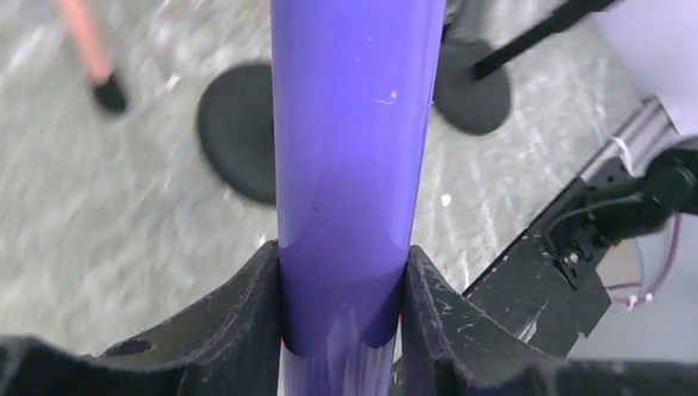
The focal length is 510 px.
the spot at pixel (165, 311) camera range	31.0 cm.
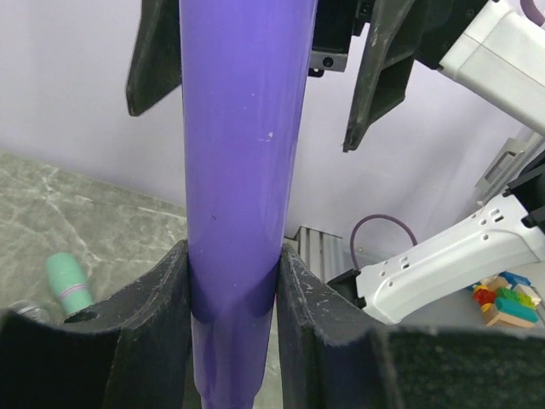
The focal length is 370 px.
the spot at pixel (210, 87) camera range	8.8 cm.
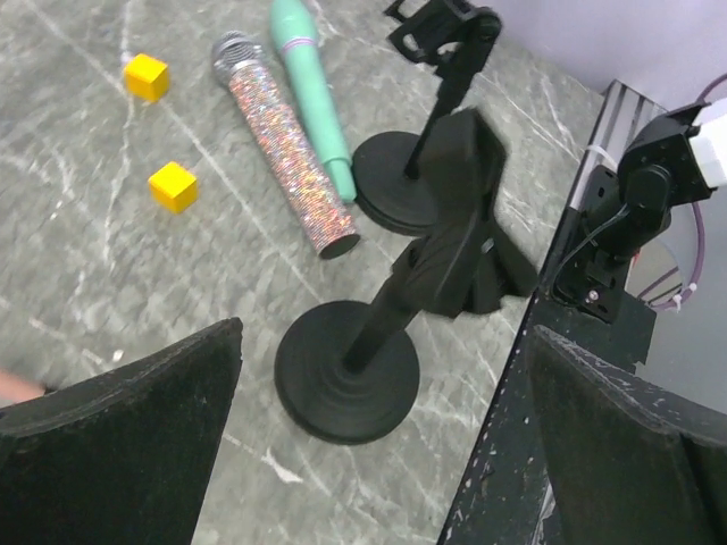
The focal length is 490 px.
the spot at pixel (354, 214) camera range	44.7 cm.
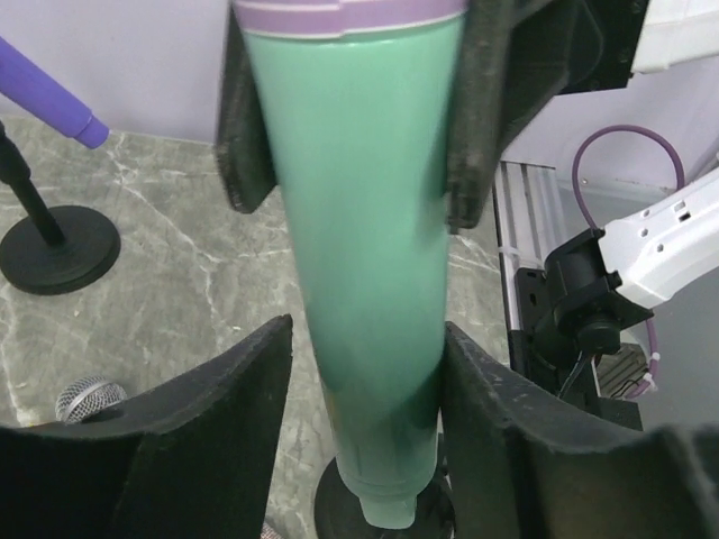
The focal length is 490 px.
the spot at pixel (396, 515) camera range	15.7 cm.
